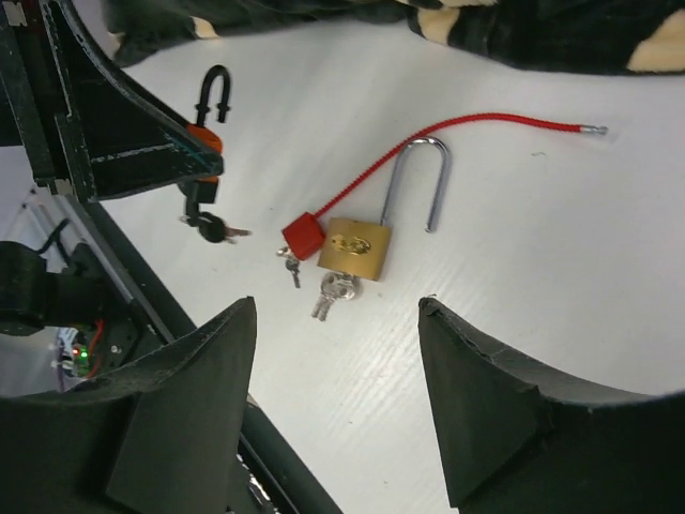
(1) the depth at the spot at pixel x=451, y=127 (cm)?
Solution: 34.0 centimetres
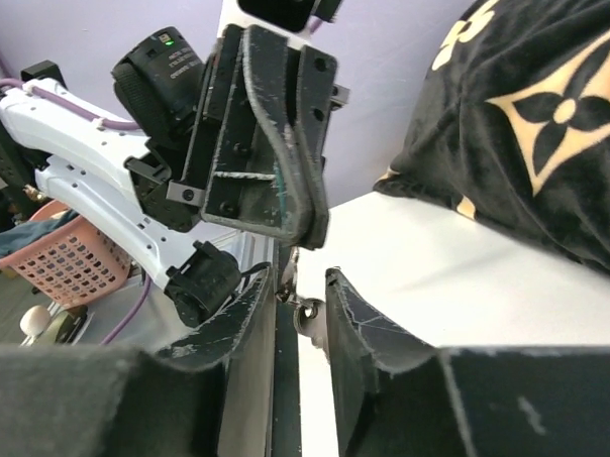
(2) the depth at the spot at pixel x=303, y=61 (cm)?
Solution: 19.7 centimetres
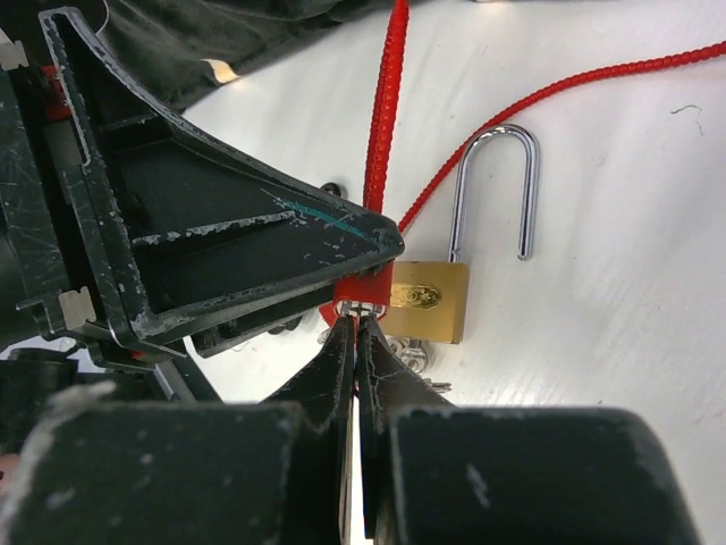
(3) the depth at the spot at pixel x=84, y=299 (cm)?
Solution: 10.2 centimetres
